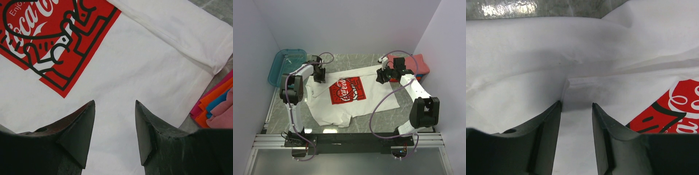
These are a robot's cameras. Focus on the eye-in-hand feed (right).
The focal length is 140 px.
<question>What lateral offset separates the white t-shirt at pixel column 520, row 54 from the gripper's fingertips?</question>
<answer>left 41 millimeters</answer>
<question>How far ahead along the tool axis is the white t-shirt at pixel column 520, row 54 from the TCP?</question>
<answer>approximately 7 millimeters</answer>
